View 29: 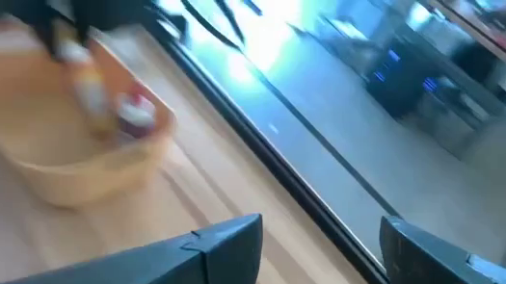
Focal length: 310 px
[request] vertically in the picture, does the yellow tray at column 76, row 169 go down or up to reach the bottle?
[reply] up
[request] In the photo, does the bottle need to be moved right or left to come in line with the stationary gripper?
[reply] right
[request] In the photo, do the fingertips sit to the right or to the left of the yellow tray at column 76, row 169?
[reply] right
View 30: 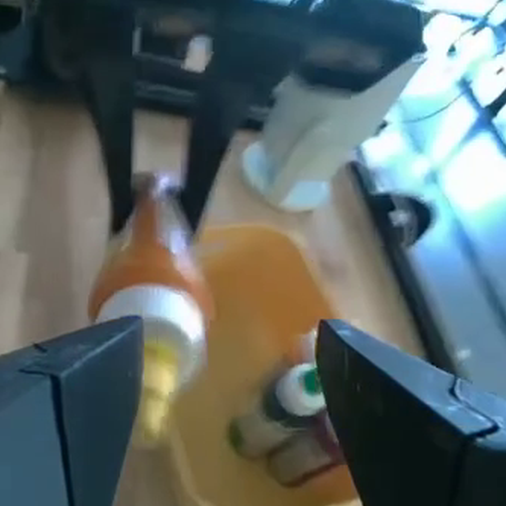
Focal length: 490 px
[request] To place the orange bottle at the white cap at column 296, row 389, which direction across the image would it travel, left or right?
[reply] right
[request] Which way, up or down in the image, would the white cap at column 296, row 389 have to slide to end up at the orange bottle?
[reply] up
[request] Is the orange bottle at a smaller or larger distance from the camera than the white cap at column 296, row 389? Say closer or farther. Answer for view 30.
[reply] closer
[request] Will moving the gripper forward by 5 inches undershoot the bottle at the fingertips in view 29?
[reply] yes
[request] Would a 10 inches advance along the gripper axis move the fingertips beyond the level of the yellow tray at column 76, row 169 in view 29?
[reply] yes
